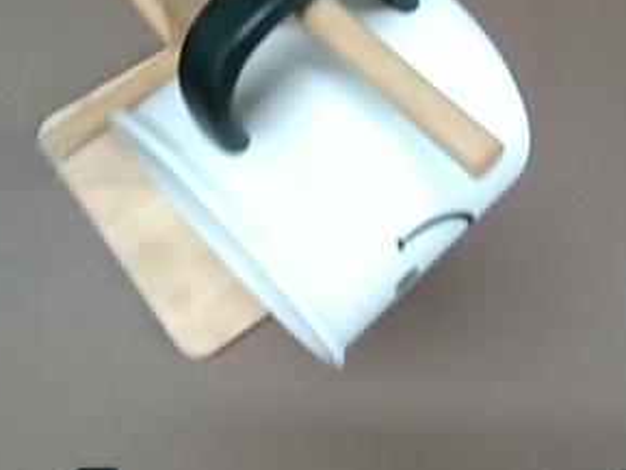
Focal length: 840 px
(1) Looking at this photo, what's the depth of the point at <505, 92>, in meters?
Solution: 0.226
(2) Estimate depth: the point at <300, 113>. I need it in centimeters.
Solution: 21.0
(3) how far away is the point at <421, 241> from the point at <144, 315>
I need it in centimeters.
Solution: 29.7
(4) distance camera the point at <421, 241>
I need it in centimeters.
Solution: 22.8
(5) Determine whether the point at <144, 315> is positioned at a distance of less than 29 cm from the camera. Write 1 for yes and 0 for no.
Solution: 0
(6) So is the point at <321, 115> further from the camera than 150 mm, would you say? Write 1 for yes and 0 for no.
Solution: 1
